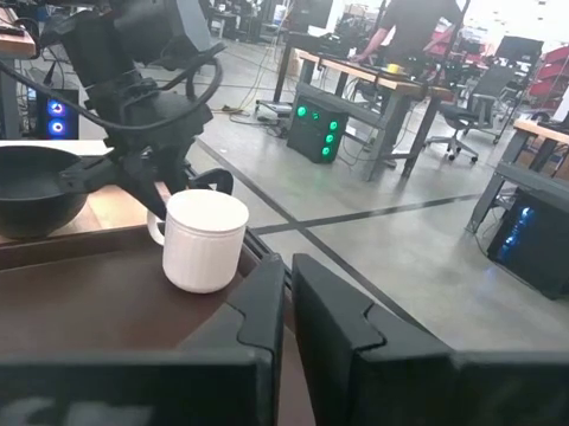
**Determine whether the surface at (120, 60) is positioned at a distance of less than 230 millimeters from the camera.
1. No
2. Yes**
1. No

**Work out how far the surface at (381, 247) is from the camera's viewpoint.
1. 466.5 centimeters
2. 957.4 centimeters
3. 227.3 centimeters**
3. 227.3 centimeters

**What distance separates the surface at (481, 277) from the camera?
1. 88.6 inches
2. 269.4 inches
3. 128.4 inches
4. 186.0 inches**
1. 88.6 inches

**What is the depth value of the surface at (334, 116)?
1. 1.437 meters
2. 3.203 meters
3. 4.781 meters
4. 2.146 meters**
2. 3.203 meters

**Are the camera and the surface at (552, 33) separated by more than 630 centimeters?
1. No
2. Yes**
1. No

